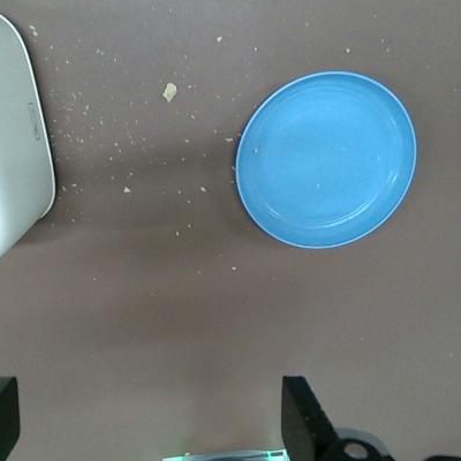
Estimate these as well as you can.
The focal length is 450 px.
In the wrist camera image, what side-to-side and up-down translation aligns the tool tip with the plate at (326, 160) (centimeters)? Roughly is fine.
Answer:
18 centimeters right, 10 centimeters up
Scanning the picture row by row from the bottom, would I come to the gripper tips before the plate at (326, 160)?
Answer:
yes
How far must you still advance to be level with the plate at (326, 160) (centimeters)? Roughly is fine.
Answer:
about 35 centimeters
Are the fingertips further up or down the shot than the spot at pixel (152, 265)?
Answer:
down
